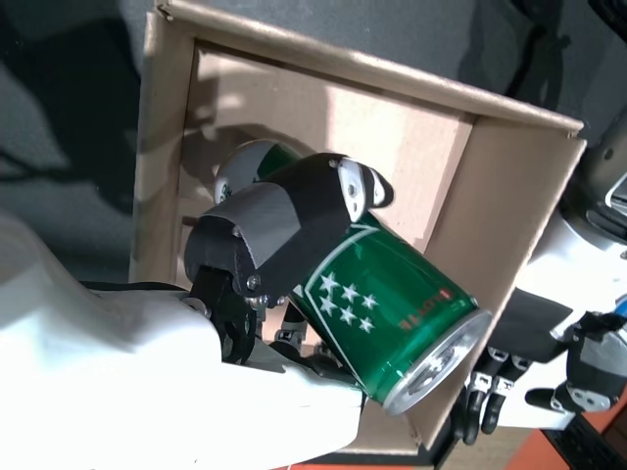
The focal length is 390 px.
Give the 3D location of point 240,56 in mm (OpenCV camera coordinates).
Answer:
(-42, -99, 210)

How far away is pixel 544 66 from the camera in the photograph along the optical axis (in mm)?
258

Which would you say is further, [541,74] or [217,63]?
[541,74]

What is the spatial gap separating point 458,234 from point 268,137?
0.452 ft

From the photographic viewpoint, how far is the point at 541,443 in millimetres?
1874

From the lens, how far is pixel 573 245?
0.206 m

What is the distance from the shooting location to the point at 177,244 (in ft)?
0.835

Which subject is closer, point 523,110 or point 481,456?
point 523,110

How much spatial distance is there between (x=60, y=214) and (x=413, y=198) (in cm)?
23.4

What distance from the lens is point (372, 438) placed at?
256 millimetres

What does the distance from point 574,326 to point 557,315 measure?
0.017 metres

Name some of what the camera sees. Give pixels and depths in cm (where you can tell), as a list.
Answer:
- open cardboard box (168, 147): 18.9 cm
- green can (377, 308)

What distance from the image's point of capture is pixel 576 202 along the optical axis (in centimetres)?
19.5

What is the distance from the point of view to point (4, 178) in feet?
0.753

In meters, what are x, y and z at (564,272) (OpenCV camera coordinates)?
(0.140, 0.020, 0.216)

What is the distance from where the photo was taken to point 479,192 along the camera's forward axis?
23.9cm

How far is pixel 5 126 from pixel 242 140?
5.25 inches
